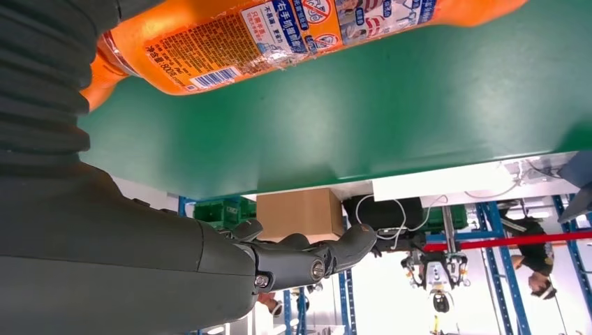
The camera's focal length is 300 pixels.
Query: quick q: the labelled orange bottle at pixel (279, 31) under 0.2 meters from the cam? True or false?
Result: True
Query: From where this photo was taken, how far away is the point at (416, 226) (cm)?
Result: It's 83.5 centimeters away.
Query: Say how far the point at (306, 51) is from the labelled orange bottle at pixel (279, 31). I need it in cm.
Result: Around 2.1 centimeters, point to point.
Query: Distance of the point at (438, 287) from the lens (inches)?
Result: That's 137.1 inches.
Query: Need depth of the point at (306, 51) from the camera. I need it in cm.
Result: Around 17.5 centimeters.
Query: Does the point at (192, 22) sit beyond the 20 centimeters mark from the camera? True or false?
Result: False
